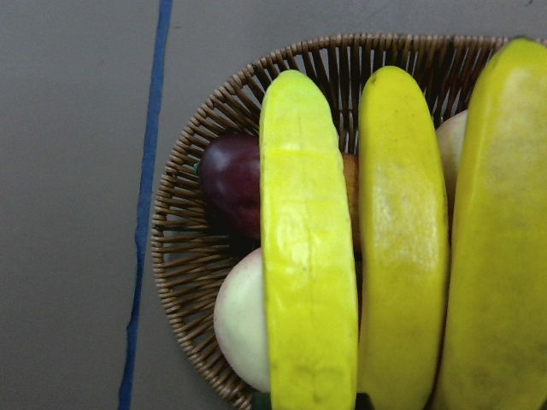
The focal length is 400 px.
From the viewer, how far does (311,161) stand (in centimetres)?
13.7

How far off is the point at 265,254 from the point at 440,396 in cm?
10.0

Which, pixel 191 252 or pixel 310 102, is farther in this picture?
pixel 191 252

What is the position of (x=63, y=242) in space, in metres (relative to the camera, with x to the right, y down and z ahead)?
(-0.159, 0.029, 0.297)

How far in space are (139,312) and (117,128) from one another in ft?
0.444

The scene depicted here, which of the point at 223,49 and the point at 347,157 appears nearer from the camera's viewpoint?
the point at 347,157

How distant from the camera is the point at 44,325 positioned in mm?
298

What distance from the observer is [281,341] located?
0.124 meters

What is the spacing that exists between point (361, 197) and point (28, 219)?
0.259 meters

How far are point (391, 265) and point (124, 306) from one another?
0.207m

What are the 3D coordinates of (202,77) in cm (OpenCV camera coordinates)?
(-5.1, -9.0, 28.1)

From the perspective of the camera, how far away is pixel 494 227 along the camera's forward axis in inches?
5.64

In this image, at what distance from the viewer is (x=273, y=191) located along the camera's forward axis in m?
0.133

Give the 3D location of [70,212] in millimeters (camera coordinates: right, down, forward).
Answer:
(-153, 6, 296)

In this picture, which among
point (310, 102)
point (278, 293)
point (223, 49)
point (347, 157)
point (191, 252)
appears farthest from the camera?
point (223, 49)

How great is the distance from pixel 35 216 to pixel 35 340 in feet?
0.309

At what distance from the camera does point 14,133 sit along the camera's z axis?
0.306m

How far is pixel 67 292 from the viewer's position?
11.64 inches

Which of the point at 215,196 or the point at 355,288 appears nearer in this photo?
the point at 355,288

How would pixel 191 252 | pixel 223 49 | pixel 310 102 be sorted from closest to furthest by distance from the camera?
pixel 310 102 < pixel 191 252 < pixel 223 49

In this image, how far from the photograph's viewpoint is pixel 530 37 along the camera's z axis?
0.247 meters

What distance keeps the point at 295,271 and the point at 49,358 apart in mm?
264

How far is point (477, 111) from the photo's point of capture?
0.512 ft
